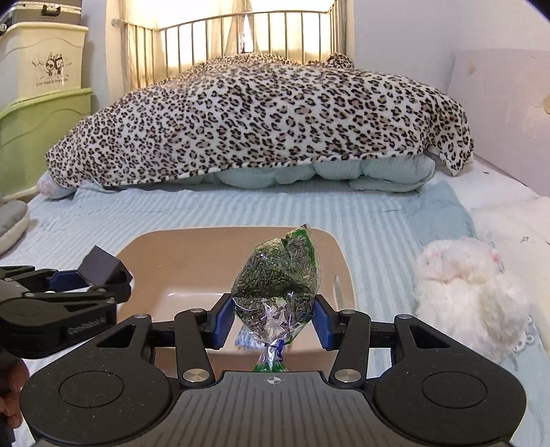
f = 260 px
Prompt: At what distance from the camera does point <345, 113> appear? Answer in inches. A rough figure will do.
Response: Point <345, 113> sits about 23 in away.

Prompt: how far away is point <128, 185> from the camera in this shot
Answer in inches. A rough figure will do.
Response: Somewhere near 30 in.

Prompt: Which sits further from the lens, point <205, 151> or point <383, 296>?
Response: Point <205, 151>, by depth.

